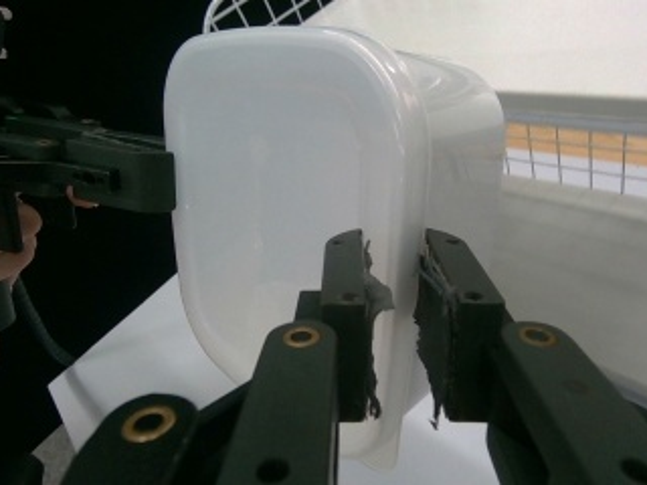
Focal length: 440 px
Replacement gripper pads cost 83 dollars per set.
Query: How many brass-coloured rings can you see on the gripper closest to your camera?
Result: Three brass-coloured rings
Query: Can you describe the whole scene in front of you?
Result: A white plastic tub with rounded corners stands on a white surface, with the dark, worn jaws of a gripper at its near edge. Another dark gripper touches the tub from the left, and part of a hand is visible beside it. White wire mesh and pale surfaces are in the background, with a black area on the left.
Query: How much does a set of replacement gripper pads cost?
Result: A set of replacement gripper pads costs 83 dollars.
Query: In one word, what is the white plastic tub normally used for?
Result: Storage
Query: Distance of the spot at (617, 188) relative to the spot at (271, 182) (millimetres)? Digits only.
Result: 327
